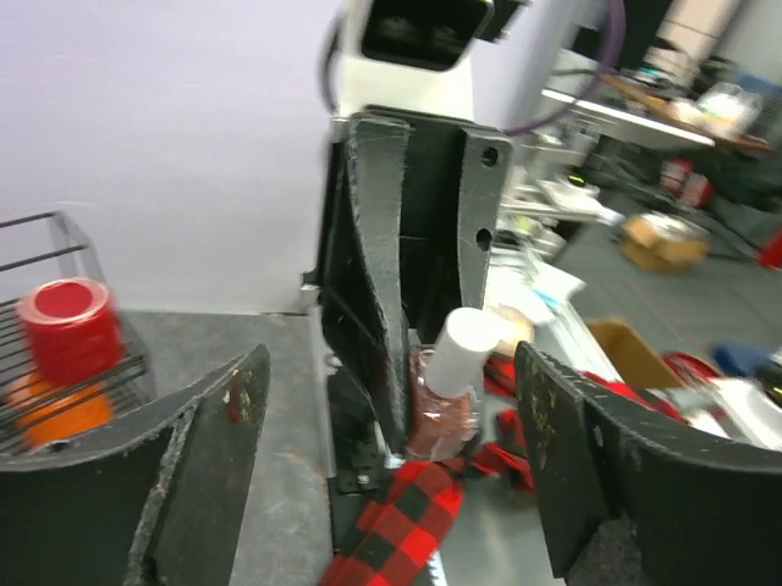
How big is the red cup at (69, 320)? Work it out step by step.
Physical span ≈ 10.7 cm
Opposite edges: (55, 281), (91, 376)
Apparent span = √((91 − 55)² + (376 − 281)²) = 102 px
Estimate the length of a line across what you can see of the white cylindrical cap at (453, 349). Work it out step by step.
Physical span ≈ 1.5 cm
Opposite edges: (437, 342), (483, 362)
Apparent span = √((483 − 437)² + (362 − 342)²) = 50 px
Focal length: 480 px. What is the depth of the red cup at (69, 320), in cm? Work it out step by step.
Depth = focal length × physical span ÷ apparent span = 480 × 10.7 ÷ 102 = 50.4 cm
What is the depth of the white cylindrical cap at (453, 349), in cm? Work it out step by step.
Depth = focal length × physical span ÷ apparent span = 480 × 1.5 ÷ 50 = 14.4 cm
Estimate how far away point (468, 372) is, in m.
0.15
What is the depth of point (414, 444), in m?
0.16
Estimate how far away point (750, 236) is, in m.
3.60
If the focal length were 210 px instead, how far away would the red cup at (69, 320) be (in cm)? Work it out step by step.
Depth = focal length × physical span ÷ apparent span = 210 × 10.7 ÷ 102 = 22.0 cm
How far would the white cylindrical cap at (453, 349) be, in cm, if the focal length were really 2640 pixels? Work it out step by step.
Depth = focal length × physical span ÷ apparent span = 2640 × 1.5 ÷ 50 = 79.2 cm
